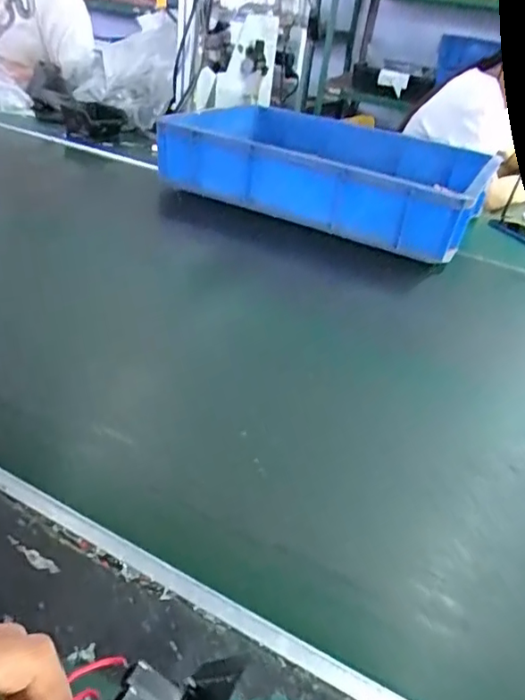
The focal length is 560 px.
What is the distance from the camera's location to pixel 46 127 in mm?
1442

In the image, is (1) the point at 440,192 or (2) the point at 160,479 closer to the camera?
(1) the point at 440,192

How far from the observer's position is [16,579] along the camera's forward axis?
0.38 metres

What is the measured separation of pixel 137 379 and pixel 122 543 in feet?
3.50

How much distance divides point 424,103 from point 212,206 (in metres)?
0.65

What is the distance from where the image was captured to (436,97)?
4.408 feet

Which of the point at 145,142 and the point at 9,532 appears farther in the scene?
the point at 145,142

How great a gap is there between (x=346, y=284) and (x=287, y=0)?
40.68 inches

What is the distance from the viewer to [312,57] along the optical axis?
8.125 ft

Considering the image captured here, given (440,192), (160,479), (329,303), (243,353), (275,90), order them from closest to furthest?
(440,192), (329,303), (243,353), (160,479), (275,90)

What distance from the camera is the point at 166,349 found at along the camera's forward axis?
139.6 cm

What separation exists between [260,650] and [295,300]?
33.94 inches

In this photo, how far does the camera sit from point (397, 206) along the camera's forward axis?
0.88 m

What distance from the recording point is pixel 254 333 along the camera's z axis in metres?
1.26

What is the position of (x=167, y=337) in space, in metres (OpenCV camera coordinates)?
(-0.238, -0.030, 1.394)

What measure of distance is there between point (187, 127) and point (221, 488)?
849 mm

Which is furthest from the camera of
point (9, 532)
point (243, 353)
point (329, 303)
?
point (243, 353)

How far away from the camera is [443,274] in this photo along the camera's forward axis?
1.01 m

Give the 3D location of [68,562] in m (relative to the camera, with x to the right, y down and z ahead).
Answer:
(-0.138, 0.150, 0.394)

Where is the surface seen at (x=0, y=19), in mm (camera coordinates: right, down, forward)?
(-749, -945, 1592)

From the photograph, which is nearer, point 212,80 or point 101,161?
point 101,161

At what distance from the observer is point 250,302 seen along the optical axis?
121.6 centimetres

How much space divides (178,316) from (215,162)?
0.43 meters
